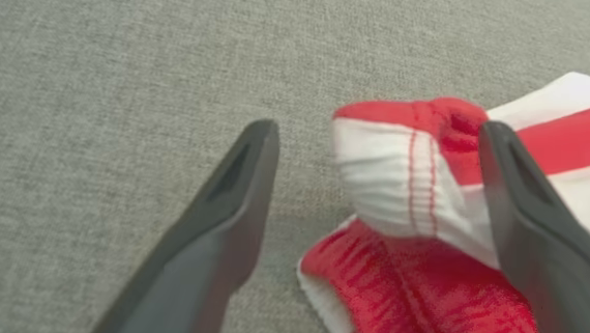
Input: Work out how far the spot at pixel 201,145 is from the spot at pixel 45,191. I need it in centimetres.
Output: 3.8cm.
Input: I want to know how far the spot at pixel 310,70 is from the camera. I need it in centimetres.
Output: 16.7cm.
Input: Which has the lower depth value, the spot at pixel 146,89 or the spot at pixel 45,191?
Output: The spot at pixel 45,191.
Input: how far away is the spot at pixel 92,122 from the camera in this shot
I need it in centimetres.
Output: 13.6cm.
